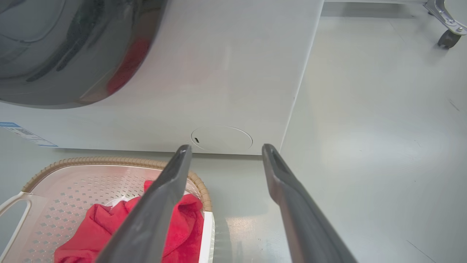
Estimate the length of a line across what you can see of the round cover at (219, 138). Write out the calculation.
Real size ≈ 11.2 cm
Edge pixels: (190, 138), (252, 140)
Size in the image = √((252 − 190)² + (140 − 138)²) = 62 px
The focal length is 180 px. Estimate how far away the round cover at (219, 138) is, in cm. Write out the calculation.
Depth = focal length × real size ÷ size in the image = 180 × 11.2 ÷ 62 = 32.5 cm
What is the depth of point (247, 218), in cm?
32.6
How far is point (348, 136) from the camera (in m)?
0.399
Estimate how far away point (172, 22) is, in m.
0.159
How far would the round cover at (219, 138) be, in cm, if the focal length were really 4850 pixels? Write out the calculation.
Depth = focal length × real size ÷ size in the image = 4850 × 11.2 ÷ 62 = 876.1 cm
